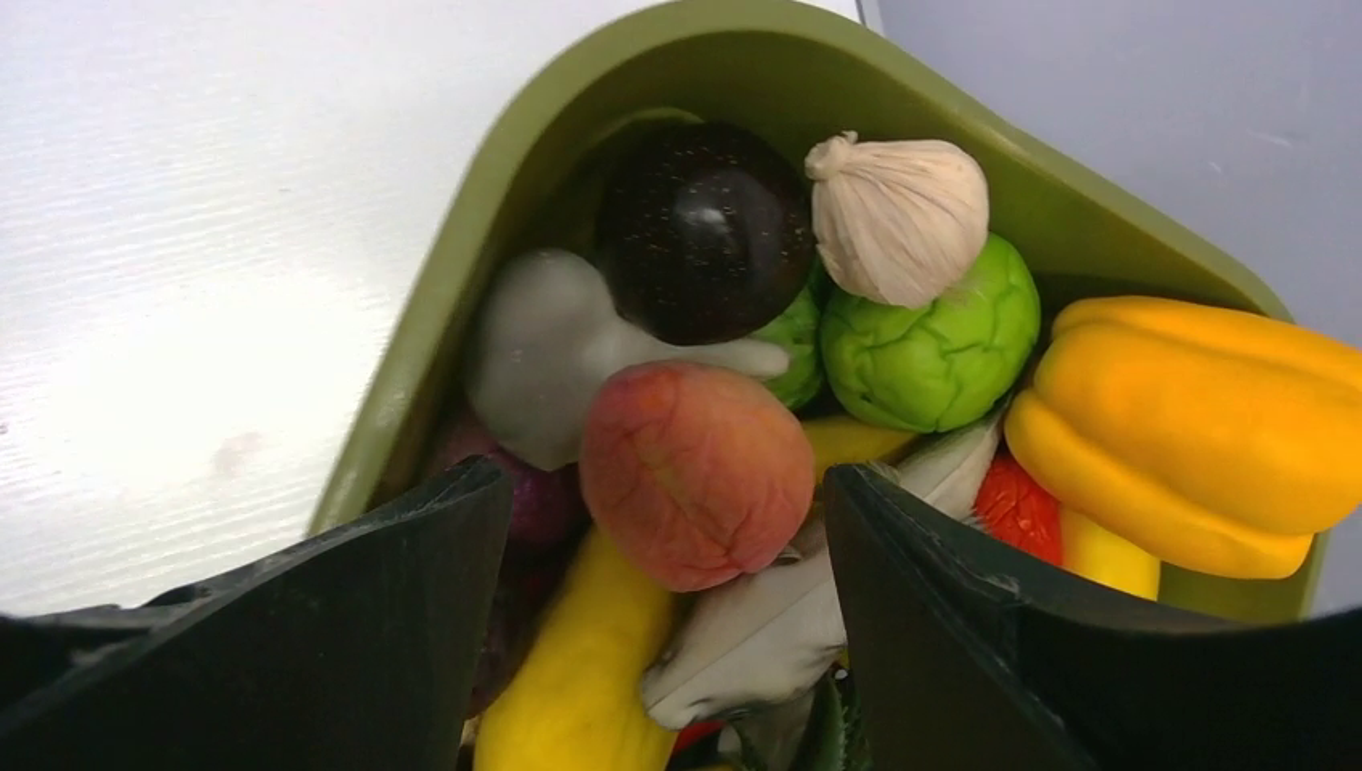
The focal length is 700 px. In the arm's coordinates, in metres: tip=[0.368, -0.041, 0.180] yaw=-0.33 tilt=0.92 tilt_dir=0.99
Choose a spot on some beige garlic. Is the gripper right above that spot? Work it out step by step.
Beige garlic: pixel (897, 211)
Going straight down, the gripper lands at: (633, 455)
Error right in the picture ≈ 0.060 m
Error up in the picture ≈ 0.061 m
Picture right, in the arm's axes = (cos(yaw), sin(yaw)) = (cos(-0.33), sin(-0.33)) = (0.946, -0.324)
Picture up, in the arm's axes = (-sin(yaw), cos(yaw)) = (0.324, 0.946)
Move = error right * picture right + error up * picture up = 0.060 * (0.946, -0.324) + 0.061 * (0.324, 0.946) = (0.077, 0.038) m
Target = tip + move = (0.368, -0.041) + (0.077, 0.038) = (0.445, -0.003) m
Distance to move = sqrt(0.077^2 + 0.038^2) = 0.086 m
Lined up (within 0.02 m)? 0.086 >= 0.02, so no
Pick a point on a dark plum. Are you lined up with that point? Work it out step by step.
Dark plum: pixel (705, 233)
Going straight down, the gripper lands at: (633, 455)
Error right in the picture ≈ 0.019 m
Error up in the picture ≈ 0.057 m
Picture right, in the arm's axes = (cos(yaw), sin(yaw)) = (cos(-0.33), sin(-0.33)) = (0.946, -0.324)
Picture up, in the arm's axes = (-sin(yaw), cos(yaw)) = (0.324, 0.946)
Move = error right * picture right + error up * picture up = 0.019 * (0.946, -0.324) + 0.057 * (0.324, 0.946) = (0.036, 0.048) m
Target = tip + move = (0.368, -0.041) + (0.036, 0.048) = (0.404, 0.007) m
Distance to move = sqrt(0.036^2 + 0.048^2) = 0.060 m
Lined up (within 0.02 m)? 0.060 >= 0.02, so no
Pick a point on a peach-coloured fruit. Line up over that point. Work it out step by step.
Peach-coloured fruit: pixel (694, 469)
Going straight down, the gripper lands at: (633, 455)
Error right in the picture ≈ 0.014 m
Error up in the picture ≈ -0.004 m
Picture right, in the arm's axes = (cos(yaw), sin(yaw)) = (cos(-0.33), sin(-0.33)) = (0.946, -0.324)
Picture up, in the arm's axes = (-sin(yaw), cos(yaw)) = (0.324, 0.946)
Move = error right * picture right + error up * picture up = 0.014 * (0.946, -0.324) + (-0.004) * (0.324, 0.946) = (0.012, -0.008) m
Target = tip + move = (0.368, -0.041) + (0.012, -0.008) = (0.380, -0.049) m
Distance to move = sqrt(0.012^2 + (-0.008)^2) = 0.014 m
Lined up before the move (within 0.02 m)? 0.014 < 0.02, so yes
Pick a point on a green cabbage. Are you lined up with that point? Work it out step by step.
Green cabbage: pixel (932, 330)
Going straight down, the gripper lands at: (633, 455)
Error right in the picture ≈ 0.092 m
Error up in the picture ≈ 0.035 m
Picture right, in the arm's axes = (cos(yaw), sin(yaw)) = (cos(-0.33), sin(-0.33)) = (0.946, -0.324)
Picture up, in the arm's axes = (-sin(yaw), cos(yaw)) = (0.324, 0.946)
Move = error right * picture right + error up * picture up = 0.092 * (0.946, -0.324) + 0.035 * (0.324, 0.946) = (0.098, 0.003) m
Target = tip + move = (0.368, -0.041) + (0.098, 0.003) = (0.466, -0.038) m
Distance to move = sqrt(0.098^2 + 0.003^2) = 0.098 m
Lined up (within 0.02 m)? 0.098 >= 0.02, so no
